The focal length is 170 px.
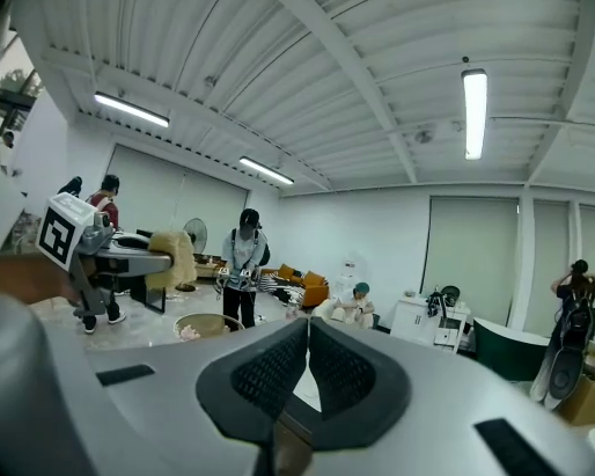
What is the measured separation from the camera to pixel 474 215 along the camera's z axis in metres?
2.08

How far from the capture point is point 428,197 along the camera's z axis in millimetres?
2630

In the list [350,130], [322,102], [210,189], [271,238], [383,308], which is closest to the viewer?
[322,102]

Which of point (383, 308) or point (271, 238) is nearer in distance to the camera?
point (383, 308)

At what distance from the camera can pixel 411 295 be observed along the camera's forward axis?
8.155ft

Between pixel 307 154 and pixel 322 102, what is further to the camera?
pixel 307 154

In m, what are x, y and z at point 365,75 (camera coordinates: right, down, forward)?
(0.563, -1.426, 1.121)

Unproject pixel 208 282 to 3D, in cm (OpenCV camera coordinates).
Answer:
(-222.8, 110.1, 413.5)

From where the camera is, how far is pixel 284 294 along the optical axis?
378.9 centimetres

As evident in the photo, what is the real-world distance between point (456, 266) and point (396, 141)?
2.23 metres

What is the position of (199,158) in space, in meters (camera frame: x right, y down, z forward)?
(-2.440, -1.943, 3.836)

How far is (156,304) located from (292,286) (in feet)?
8.63

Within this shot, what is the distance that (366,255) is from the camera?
10.885 feet

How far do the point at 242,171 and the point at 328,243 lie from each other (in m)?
3.01

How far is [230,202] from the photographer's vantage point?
4739 mm

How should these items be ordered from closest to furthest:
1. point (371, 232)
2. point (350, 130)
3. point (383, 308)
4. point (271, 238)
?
point (350, 130), point (383, 308), point (371, 232), point (271, 238)

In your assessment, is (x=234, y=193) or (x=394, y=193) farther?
(x=234, y=193)

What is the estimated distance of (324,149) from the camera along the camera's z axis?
2.73m

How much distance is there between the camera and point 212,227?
14.752 feet

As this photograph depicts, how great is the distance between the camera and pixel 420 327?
1.99 metres

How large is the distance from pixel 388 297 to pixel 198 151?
5.07 meters

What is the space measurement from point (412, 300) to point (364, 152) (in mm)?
2412

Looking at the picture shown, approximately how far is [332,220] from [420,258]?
207.6 centimetres
